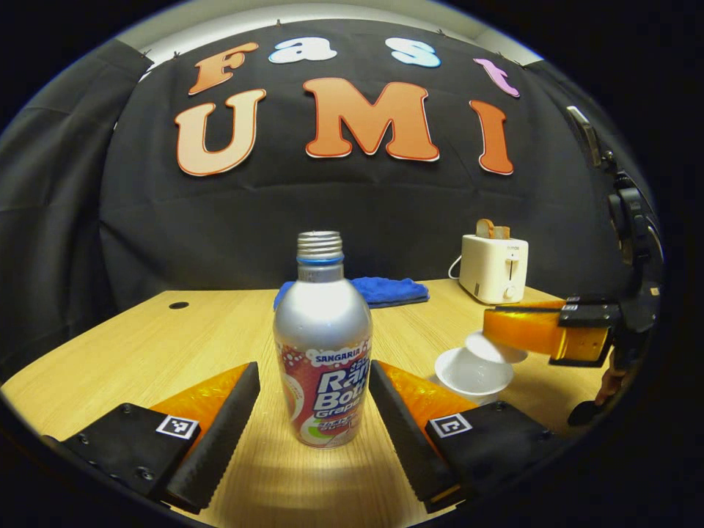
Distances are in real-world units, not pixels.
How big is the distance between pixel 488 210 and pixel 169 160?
0.938 metres

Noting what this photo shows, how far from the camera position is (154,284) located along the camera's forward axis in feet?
1.644

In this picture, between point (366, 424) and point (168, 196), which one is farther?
point (168, 196)

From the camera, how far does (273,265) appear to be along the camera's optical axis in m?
0.559

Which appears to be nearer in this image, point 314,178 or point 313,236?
point 313,236

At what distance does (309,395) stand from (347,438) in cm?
7.6

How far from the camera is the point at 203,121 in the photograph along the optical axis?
1.399ft

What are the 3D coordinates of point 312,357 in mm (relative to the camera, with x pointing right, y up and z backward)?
(-19, -55, -111)

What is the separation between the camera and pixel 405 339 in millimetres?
334

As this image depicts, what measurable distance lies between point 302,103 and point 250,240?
43.9 cm

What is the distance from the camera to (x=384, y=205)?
0.570m

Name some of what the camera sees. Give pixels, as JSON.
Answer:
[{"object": "silver water bottle", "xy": [323, 345]}, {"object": "teacup", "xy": [474, 375]}]

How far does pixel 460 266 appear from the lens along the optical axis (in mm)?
661

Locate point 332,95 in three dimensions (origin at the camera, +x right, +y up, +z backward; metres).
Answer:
(-0.022, 0.507, -0.472)

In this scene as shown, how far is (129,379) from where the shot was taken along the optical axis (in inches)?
6.16

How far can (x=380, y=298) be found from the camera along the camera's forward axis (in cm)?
48.3

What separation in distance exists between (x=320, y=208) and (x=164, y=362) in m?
0.483

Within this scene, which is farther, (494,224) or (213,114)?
(494,224)
